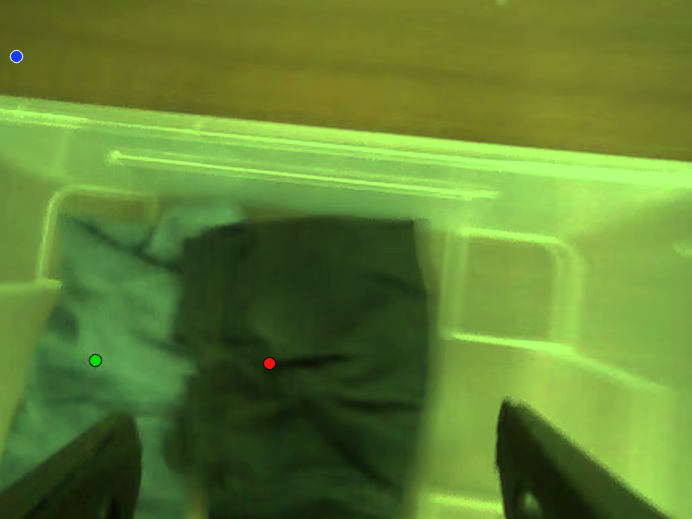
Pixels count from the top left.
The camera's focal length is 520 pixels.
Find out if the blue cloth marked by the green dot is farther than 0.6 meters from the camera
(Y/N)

N

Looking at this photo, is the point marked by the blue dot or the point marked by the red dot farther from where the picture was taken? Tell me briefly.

I'd go with the point marked by the blue dot.

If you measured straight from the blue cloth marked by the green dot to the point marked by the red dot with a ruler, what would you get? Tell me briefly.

Somewhere around 0.101 meters.

